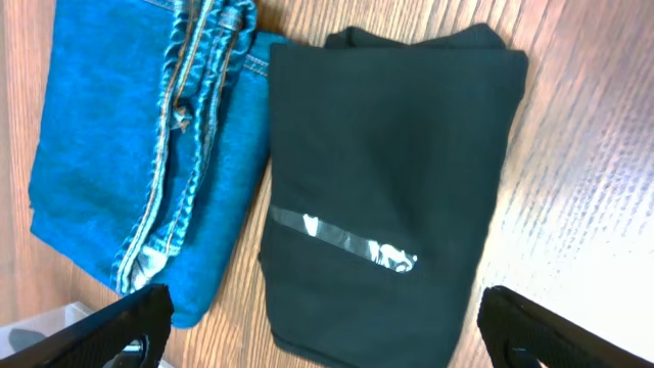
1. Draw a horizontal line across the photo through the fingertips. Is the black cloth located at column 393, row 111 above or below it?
above
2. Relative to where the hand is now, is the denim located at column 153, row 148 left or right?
left
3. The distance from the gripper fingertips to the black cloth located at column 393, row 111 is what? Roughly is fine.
13 centimetres
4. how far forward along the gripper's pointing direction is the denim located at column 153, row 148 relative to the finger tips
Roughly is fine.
19 centimetres
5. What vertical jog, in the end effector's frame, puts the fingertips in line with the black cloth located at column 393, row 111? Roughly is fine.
up by 3 centimetres
